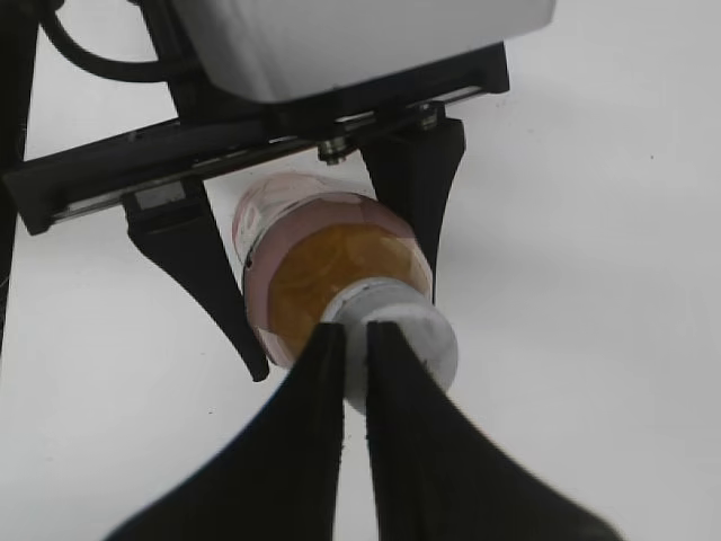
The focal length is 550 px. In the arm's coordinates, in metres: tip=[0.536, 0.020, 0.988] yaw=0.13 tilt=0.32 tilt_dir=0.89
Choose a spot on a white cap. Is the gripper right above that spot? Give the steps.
White cap: pixel (427, 334)
Where the gripper would land: (267, 222)
Error right in the picture ~ 0.013 m
Error up in the picture ~ 0.008 m, after correcting for the viewing angle (in raw pixels, the point is below the landing spot)
Picture right, in the arm's axes = (cos(yaw), sin(yaw)) = (cos(0.13), sin(0.13)) = (0.992, 0.130)
Picture up, in the arm's axes = (-sin(yaw), cos(yaw)) = (-0.130, 0.992)
Move = error right * picture right + error up * picture up = 0.013 * (0.992, 0.130) + 0.008 * (-0.130, 0.992) = (0.012, 0.010) m
Goal = tip + move = (0.536, 0.020) + (0.012, 0.010) = (0.548, 0.030) m
Length of the move = sqrt(0.012**2 + 0.010**2) = 0.016 m
Lined up (within 0.02 m)? 0.016 < 0.02, so yes
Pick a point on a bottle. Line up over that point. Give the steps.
Bottle: pixel (328, 265)
Where the gripper would land: (267, 222)
Error right in the picture ~ 0.000 m
Error up in the picture ~ 0.015 m, after correcting for the viewing angle (in raw pixels, the point is below the landing spot)
Picture right, in the arm's axes = (cos(yaw), sin(yaw)) = (cos(0.13), sin(0.13)) = (0.992, 0.130)
Picture up, in the arm's axes = (-sin(yaw), cos(yaw)) = (-0.130, 0.992)
Move = error right * picture right + error up * picture up = 0.000 * (0.992, 0.130) + 0.015 * (-0.130, 0.992) = (-0.002, 0.015) m
Goal = tip + move = (0.536, 0.020) + (-0.002, 0.015) = (0.534, 0.035) m
Length of the move = sqrt((-0.002)**2 + 0.015**2) = 0.015 m
Lined up before the move (within 0.02 m)? 0.015 < 0.02, so yes
